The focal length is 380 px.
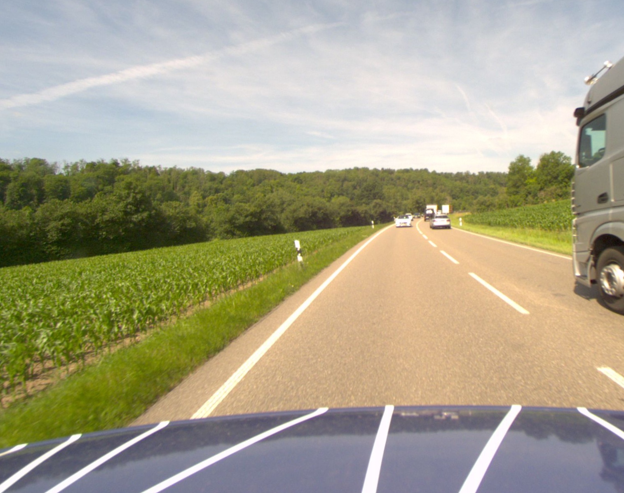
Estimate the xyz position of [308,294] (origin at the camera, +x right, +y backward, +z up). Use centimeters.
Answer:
(2, -855, -104)

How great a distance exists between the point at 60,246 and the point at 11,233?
598 cm

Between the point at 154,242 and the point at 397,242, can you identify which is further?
the point at 154,242

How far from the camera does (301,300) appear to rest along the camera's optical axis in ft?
26.2

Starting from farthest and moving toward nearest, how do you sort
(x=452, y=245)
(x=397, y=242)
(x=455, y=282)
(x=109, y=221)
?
1. (x=109, y=221)
2. (x=397, y=242)
3. (x=452, y=245)
4. (x=455, y=282)

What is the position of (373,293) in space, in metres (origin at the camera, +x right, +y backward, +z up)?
(1.40, -8.04, -1.01)

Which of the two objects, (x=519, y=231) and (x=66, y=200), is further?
(x=66, y=200)

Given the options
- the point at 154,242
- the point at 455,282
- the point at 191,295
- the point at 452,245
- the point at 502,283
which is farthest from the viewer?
the point at 154,242

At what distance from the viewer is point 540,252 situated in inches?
513

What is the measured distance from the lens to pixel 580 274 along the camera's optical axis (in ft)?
27.6

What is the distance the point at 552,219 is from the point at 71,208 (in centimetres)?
6402

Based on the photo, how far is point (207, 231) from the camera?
81806 millimetres

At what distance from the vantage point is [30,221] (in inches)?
2534

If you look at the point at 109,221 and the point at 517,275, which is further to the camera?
the point at 109,221

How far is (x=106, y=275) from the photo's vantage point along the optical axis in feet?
72.9

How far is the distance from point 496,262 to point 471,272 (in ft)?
6.89

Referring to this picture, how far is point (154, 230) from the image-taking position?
74193 millimetres

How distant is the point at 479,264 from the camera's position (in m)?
11.1

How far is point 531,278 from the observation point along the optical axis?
8448 mm

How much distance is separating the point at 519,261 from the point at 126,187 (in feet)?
229

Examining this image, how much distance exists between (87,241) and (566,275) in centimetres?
7017

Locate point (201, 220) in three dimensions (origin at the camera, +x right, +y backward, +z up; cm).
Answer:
(-2009, -7881, 517)

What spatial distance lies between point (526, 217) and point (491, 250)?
53.1 feet
